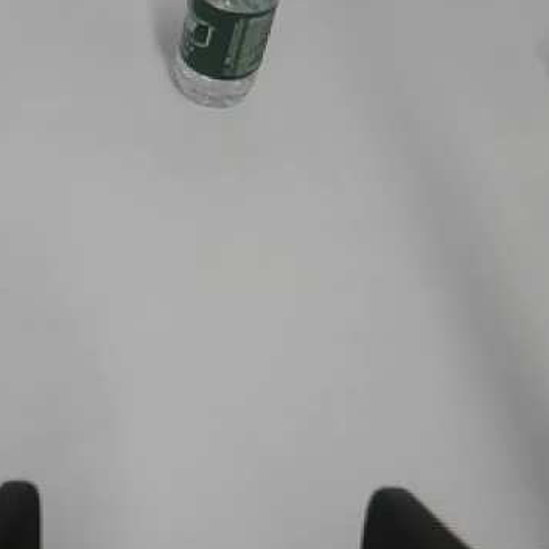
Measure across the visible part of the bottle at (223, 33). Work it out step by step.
True size ≈ 5.5 cm
Edge pixels: (184, 25), (266, 42)
Apparent size = √((266 − 184)² + (42 − 25)²) = 84 px
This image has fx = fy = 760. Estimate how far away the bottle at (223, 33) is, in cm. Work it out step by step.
Distance = focal length × true size / apparent size = 760 × 5.5 / 84 = 49.8 cm
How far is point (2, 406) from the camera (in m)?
0.386
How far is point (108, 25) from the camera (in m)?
0.572
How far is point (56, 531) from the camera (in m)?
0.356
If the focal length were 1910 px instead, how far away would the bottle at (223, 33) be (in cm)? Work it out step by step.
Distance = focal length × true size / apparent size = 1910 × 5.5 / 84 = 125.1 cm
